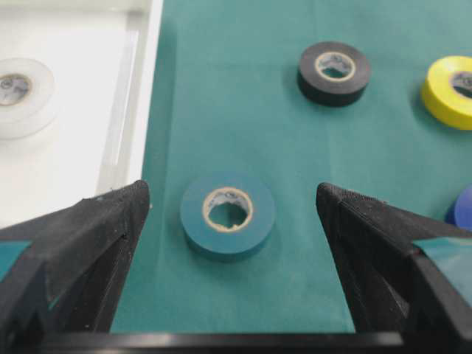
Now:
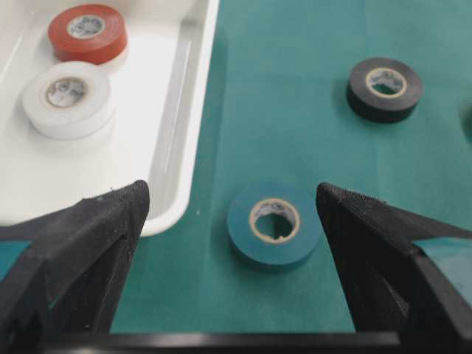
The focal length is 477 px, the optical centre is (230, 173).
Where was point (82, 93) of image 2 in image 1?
[26, 90]
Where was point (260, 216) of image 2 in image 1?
[214, 206]
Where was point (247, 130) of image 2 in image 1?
[198, 120]
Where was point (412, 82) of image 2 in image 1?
[361, 65]
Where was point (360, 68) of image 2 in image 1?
[309, 53]
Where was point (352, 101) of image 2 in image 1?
[303, 86]
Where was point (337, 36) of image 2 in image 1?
[286, 22]
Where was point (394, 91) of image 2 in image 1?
[343, 74]
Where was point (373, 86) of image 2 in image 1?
[323, 70]
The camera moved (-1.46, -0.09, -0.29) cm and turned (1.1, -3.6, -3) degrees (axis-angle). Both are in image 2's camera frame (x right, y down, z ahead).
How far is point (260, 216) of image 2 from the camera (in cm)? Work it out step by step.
Match in image 1: (214, 206)
Lens distortion: small
Corrected for the turn = (214, 206) rotated by (-1.1, 3.6, 3) degrees = (242, 215)
Disparity in x = 242 − 260 = -18 px
Pixels from centre = 242 − 230 = 12 px
Depth = (focal length × move right − pixels from centre × move ahead) / disparity = (477 × (-1.46) − 12 × (-0.29)) / (-18) = (-696.42 − (-3.48)) / (-18) = -692.94 / (-18) = 38.5 cm
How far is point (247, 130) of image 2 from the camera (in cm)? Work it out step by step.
Match in image 1: (198, 120)
Lens distortion: small
Corrected for the turn = (198, 120) rotated by (-1.1, 3.6, 3) degrees = (231, 129)
Disparity in x = 231 − 247 = -16 px
Pixels from centre = 231 − 230 = 1 px
Depth = (focal length × move right − pixels from centre × move ahead) / disparity = (477 × (-1.46) − 1 × (-0.29)) / (-16) = (-696.42 − (-0.29)) / (-16) = -696.13 / (-16) = 43.5 cm
